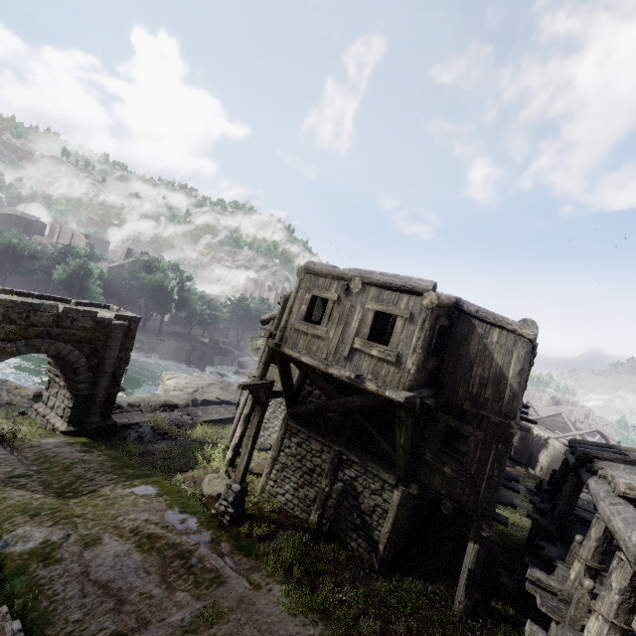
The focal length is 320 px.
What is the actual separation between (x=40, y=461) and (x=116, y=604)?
743cm

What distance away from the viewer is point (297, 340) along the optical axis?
10.4 metres

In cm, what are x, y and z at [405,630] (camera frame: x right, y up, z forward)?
(216, -769, 783)

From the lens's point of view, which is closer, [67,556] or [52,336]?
[67,556]

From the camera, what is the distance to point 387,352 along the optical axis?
339 inches

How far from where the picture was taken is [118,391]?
15773mm

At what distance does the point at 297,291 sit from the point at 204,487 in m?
8.08

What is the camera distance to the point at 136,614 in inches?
254

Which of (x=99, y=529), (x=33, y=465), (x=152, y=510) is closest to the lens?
(x=99, y=529)

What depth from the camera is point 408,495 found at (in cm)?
976

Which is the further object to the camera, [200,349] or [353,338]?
[200,349]

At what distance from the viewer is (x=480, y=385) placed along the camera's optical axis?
9.39 metres

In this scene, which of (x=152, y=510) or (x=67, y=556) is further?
(x=152, y=510)

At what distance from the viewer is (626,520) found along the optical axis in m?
5.62

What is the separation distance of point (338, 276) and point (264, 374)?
6.21 meters

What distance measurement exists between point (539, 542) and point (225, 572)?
8765mm

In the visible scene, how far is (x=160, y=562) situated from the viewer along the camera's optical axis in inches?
309

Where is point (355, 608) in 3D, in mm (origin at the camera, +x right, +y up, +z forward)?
(935, -7291, 7977)

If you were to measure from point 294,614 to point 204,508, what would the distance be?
4.57 m

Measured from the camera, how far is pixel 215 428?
20.1m

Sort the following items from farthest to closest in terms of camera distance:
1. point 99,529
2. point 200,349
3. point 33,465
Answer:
point 200,349, point 33,465, point 99,529

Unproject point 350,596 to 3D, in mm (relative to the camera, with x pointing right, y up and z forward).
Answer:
(848, -7321, 8352)

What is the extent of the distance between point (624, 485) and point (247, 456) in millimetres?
9705
